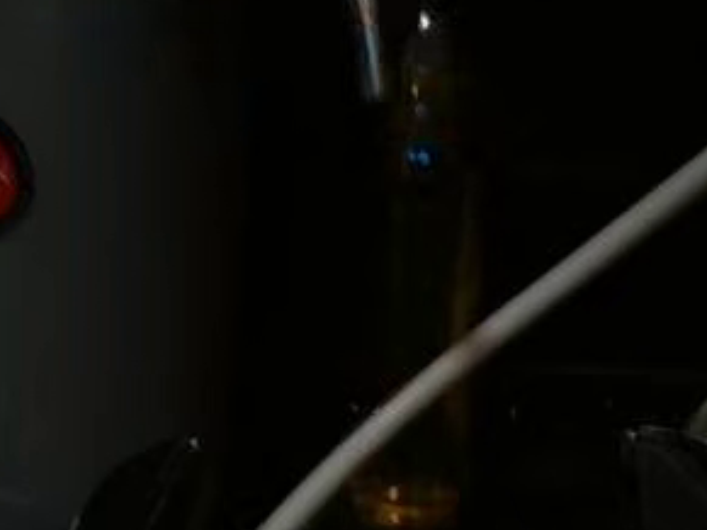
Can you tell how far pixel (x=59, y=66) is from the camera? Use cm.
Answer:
32.7
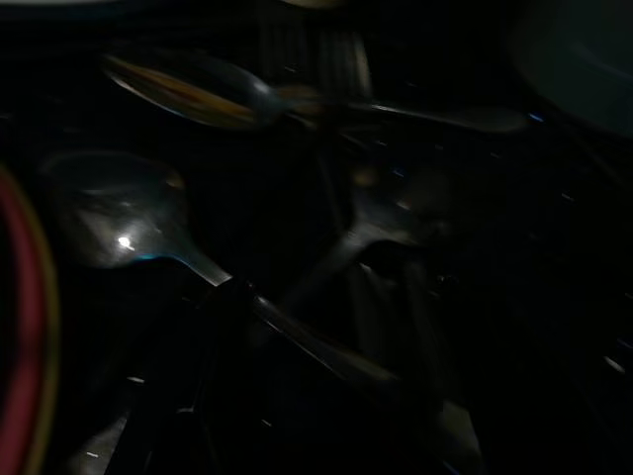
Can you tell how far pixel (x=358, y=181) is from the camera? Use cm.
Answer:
13.3
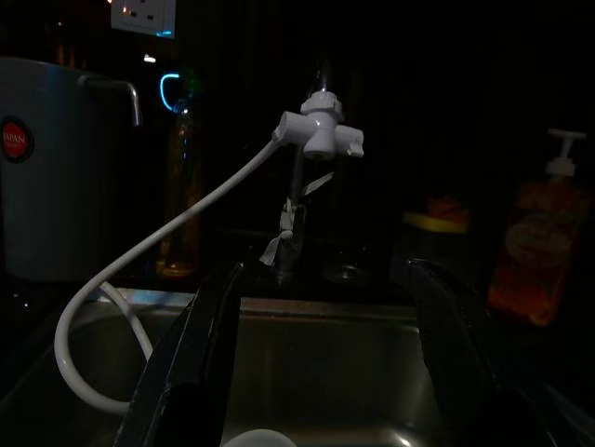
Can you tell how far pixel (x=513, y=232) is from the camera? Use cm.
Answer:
53.4
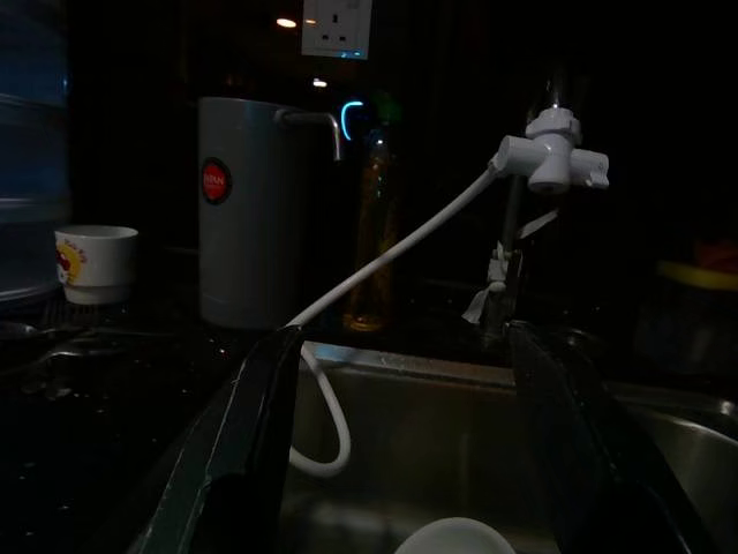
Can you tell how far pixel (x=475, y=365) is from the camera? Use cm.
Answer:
51.1
